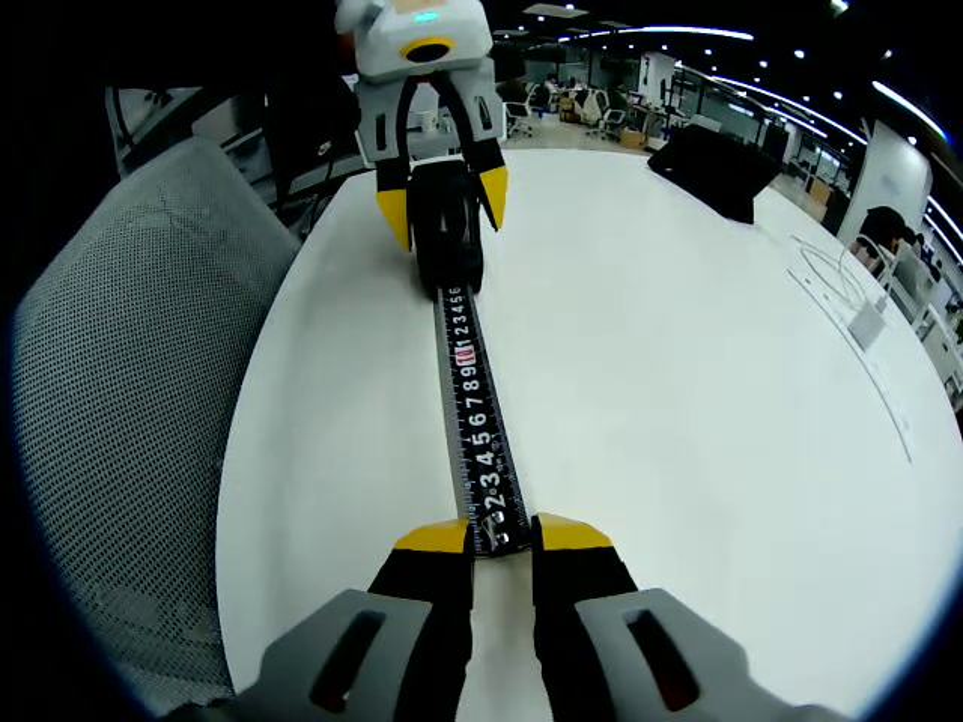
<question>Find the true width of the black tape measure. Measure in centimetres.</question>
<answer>2.5</answer>
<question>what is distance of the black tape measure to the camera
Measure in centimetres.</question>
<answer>14.7</answer>
